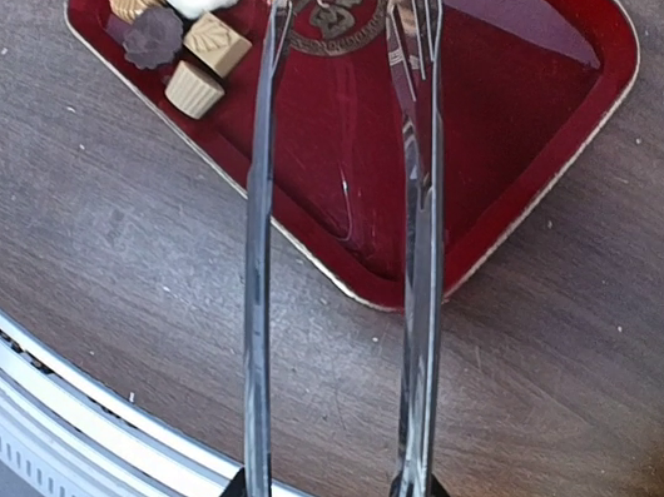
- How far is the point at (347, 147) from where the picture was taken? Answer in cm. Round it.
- 17 centimeters from the camera.
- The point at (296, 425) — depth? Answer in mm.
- Close to 190 millimeters.
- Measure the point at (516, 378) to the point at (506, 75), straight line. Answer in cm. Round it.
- 13 centimeters or so.
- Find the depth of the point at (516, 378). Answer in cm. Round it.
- Somewhere near 17 centimeters.
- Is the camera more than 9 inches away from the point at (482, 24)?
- No.
